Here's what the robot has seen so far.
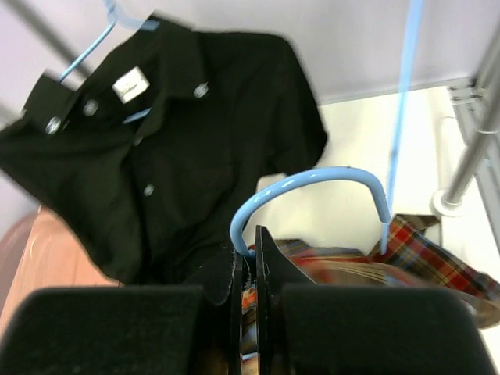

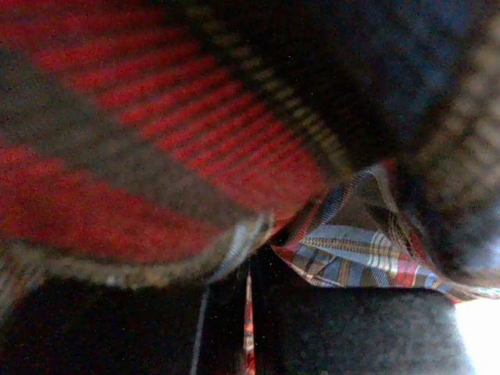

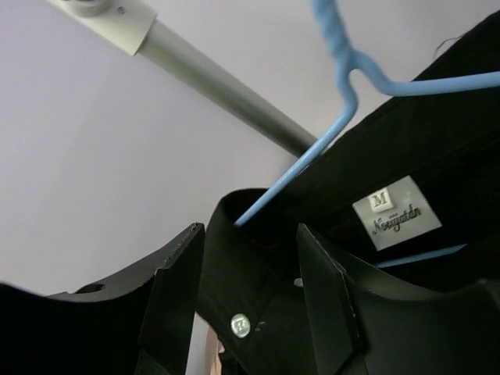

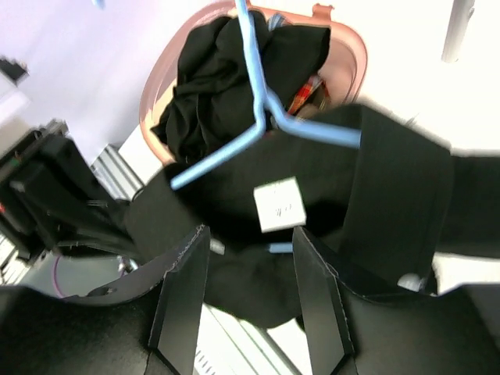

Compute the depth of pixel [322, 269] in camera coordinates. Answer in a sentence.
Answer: Seen from the camera, pixel [322, 269] lies at a depth of 9.0 cm.
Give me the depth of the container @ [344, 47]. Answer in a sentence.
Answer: The distance between the lens and the container @ [344, 47] is 48.8 cm.
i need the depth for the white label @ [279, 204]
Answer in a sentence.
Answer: The camera is separated from the white label @ [279, 204] by 20.0 cm.
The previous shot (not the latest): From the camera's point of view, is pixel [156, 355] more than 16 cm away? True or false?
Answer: false
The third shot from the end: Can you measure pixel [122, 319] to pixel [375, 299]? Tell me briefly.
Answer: Going straight from pixel [122, 319] to pixel [375, 299] covers 2.7 cm.
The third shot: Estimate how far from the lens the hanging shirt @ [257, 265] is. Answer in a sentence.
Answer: The z-distance from the camera to the hanging shirt @ [257, 265] is 15.3 cm.
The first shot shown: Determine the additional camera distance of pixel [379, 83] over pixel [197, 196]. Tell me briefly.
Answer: The range offset of pixel [379, 83] beyond pixel [197, 196] is 22.0 cm.
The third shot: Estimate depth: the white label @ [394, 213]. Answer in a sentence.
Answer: The white label @ [394, 213] has a depth from the camera of 13.8 cm.
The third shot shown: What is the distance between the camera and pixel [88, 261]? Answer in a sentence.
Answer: By my estimate, pixel [88, 261] is 67.7 cm from the camera.
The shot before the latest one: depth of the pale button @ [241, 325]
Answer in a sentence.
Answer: The estimated depth of the pale button @ [241, 325] from the camera is 15.6 cm.
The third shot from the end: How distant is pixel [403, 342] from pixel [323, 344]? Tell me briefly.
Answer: Between pixel [323, 344] and pixel [403, 342], the distance is 0.8 cm.
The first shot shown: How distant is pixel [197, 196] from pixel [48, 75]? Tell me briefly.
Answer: The 3D distance between pixel [48, 75] and pixel [197, 196] comes to 25.0 cm.
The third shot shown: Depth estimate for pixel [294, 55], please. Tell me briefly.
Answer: The depth at pixel [294, 55] is 50.2 cm.
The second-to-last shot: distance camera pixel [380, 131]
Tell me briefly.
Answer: The camera is separated from pixel [380, 131] by 13.0 cm.
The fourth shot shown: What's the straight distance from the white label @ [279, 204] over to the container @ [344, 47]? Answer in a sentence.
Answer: In the real scene, the white label @ [279, 204] and the container @ [344, 47] are separated by 39.7 cm, point to point.
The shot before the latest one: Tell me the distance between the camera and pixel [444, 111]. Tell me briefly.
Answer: The z-distance from the camera to pixel [444, 111] is 11.4 cm.
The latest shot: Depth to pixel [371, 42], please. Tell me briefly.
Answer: The range from the camera to pixel [371, 42] is 56.9 cm.
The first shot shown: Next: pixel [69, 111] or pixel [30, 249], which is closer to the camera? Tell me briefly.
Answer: Depth-wise, of pixel [69, 111] and pixel [30, 249], the nearer is pixel [69, 111].
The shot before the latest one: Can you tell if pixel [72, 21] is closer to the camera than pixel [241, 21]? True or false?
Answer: false
